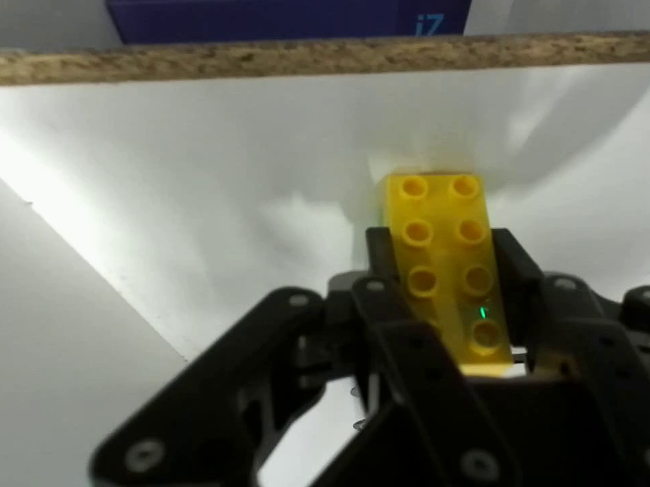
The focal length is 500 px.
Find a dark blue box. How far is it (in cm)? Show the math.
Location: (152, 21)
Opposite edges: (114, 21), (465, 21)
Apparent size = 465 - 114 = 351 px
Actual size ≈ 17.5 cm
Distance = focal length · actual size / apparent size = 500 · 17.5 / 351 = 24.9 cm
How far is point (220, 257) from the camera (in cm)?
20.1
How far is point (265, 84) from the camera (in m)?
0.126
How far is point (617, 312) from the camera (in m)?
0.123
